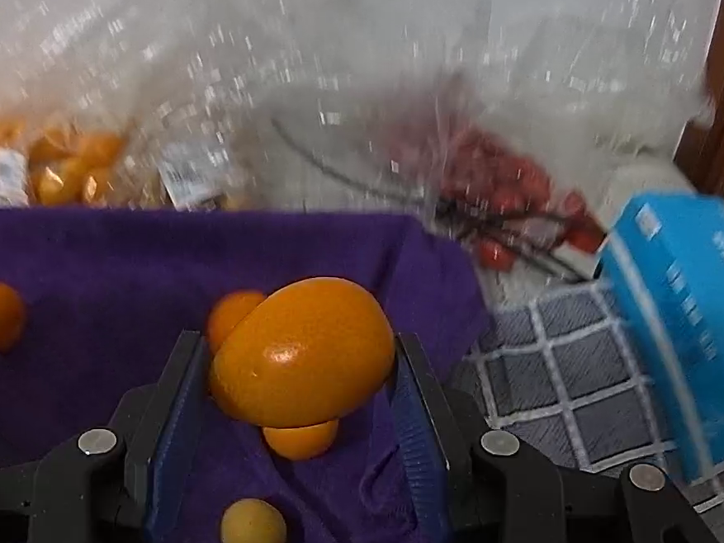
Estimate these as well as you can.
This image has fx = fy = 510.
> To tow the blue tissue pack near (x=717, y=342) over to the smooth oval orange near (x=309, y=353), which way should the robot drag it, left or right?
left
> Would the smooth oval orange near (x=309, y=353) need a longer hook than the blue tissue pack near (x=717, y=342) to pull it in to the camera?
no
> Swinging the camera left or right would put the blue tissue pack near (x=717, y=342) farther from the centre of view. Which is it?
left
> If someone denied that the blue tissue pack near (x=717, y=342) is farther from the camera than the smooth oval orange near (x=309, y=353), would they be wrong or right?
wrong
